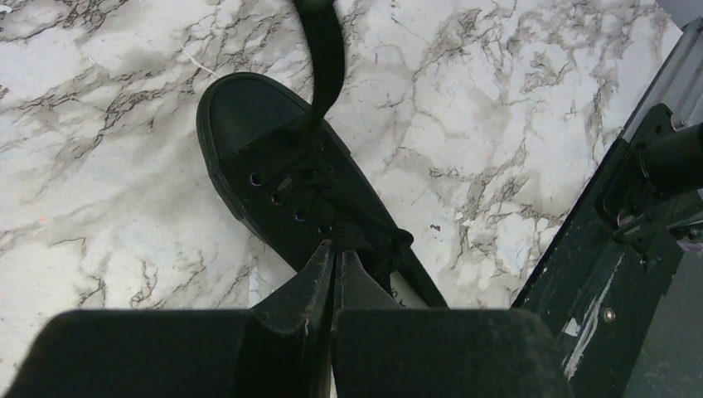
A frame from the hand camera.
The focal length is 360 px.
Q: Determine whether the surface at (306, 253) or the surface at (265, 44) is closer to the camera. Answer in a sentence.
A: The nearer to the camera, of the surface at (306, 253) and the surface at (265, 44), is the surface at (306, 253).
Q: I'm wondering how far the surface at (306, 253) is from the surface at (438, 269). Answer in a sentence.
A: The surface at (438, 269) and the surface at (306, 253) are 12.2 cm apart.
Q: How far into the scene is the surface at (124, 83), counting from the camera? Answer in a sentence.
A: The surface at (124, 83) lies at roughly 24.0 cm from the camera.
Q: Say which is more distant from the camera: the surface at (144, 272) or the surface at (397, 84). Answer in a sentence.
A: Seen from the camera, of the surface at (144, 272) and the surface at (397, 84) the further one is the surface at (397, 84).
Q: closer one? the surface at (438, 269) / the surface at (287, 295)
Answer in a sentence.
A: Of the two, the surface at (438, 269) and the surface at (287, 295), the one nearest the camera is the surface at (287, 295).
